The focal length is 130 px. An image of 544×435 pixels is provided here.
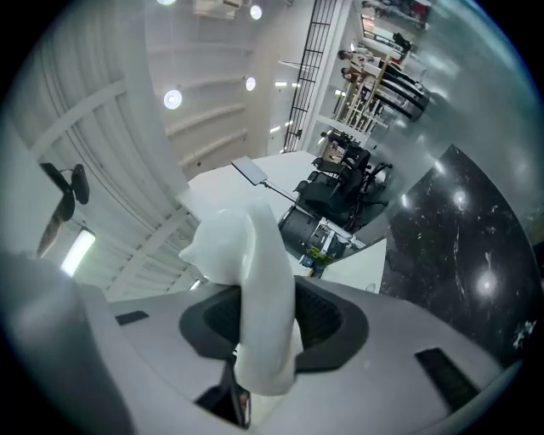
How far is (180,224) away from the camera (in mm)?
1963

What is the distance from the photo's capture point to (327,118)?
4.163 metres

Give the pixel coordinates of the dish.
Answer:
[257,279]

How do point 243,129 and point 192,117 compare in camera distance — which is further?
point 243,129

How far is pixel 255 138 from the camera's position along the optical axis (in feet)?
17.782

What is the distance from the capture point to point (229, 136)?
5.014 meters

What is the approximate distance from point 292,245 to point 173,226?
2005mm

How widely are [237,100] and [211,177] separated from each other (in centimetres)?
367.6

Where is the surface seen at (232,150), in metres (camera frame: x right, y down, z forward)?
(-1.913, -3.041, 5.594)

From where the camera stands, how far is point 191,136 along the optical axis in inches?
145.49

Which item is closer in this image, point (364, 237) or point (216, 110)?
point (364, 237)

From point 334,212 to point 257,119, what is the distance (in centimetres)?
526.9

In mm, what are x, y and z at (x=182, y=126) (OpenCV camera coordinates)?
(-2949, -2893, 3180)

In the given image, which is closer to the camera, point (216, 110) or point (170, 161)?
point (170, 161)

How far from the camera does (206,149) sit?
179.24 inches

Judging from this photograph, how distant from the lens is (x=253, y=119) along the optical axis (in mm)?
4788

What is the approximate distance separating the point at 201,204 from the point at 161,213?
907 mm

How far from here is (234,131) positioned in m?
4.991
